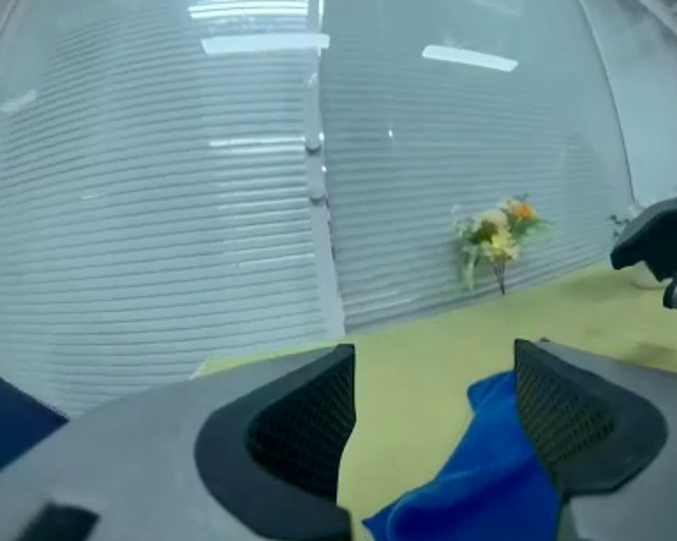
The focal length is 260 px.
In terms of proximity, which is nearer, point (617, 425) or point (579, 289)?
point (617, 425)

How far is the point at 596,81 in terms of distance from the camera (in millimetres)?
473

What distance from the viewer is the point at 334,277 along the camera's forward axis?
0.515 metres

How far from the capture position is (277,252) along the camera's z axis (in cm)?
50.8

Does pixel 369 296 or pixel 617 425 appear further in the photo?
pixel 369 296

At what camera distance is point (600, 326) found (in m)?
0.272

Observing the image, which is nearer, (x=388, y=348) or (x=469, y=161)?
(x=388, y=348)

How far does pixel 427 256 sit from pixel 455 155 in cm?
23.7

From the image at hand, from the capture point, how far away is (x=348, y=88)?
0.475 m

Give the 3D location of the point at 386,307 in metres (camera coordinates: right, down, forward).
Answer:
(0.094, 0.076, 0.538)

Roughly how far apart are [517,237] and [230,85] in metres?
0.668

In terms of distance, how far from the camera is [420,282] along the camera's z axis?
0.534 meters

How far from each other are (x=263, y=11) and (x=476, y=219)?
67.0cm

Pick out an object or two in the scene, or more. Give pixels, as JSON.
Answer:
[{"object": "towel", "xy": [476, 511]}]

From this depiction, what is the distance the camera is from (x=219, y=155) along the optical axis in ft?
1.581

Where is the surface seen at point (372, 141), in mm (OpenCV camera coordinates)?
(59, -257, 494)

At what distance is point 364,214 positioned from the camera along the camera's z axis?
514 mm

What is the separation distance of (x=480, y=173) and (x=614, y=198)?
562 mm
